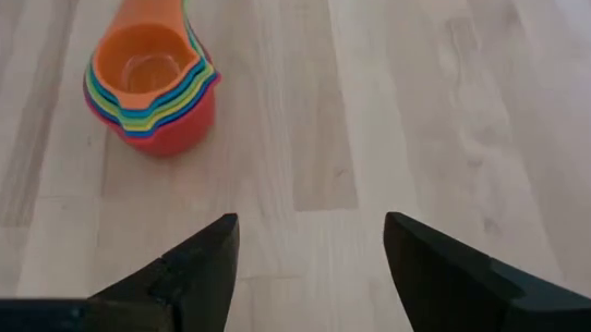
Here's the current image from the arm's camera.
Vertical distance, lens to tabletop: 10 inches
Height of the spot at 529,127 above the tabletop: 0 inches
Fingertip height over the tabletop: 6 inches
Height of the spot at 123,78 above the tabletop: 2 inches
